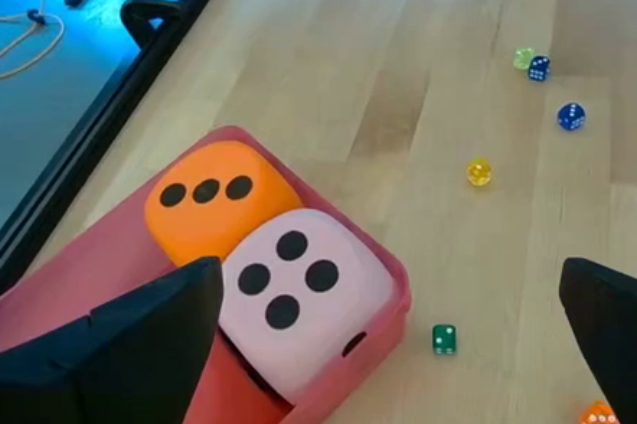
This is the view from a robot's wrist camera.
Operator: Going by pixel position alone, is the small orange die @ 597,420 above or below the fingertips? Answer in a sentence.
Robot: In the picture, the small orange die @ 597,420 is below the fingertips.
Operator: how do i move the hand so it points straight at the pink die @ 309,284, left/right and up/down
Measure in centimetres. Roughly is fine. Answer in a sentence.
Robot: The horizontal and vertical correction to target the pink die @ 309,284 is 3 centimeters to the left and 7 centimeters down.
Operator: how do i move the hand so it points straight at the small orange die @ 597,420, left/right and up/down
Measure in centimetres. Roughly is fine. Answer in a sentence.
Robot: The horizontal and vertical correction to target the small orange die @ 597,420 is 12 centimeters to the right and 14 centimeters down.
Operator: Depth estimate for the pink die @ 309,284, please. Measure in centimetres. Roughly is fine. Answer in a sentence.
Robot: From where the picture was taken, the pink die @ 309,284 is about 24 centimeters away.
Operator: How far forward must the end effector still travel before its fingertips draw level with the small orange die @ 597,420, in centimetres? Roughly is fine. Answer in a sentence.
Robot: In the gripper's forward direction, the gap from the tips to the small orange die @ 597,420 measures 9 centimeters.
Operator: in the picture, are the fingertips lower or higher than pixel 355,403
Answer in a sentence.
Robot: The fingertips are higher in the picture.
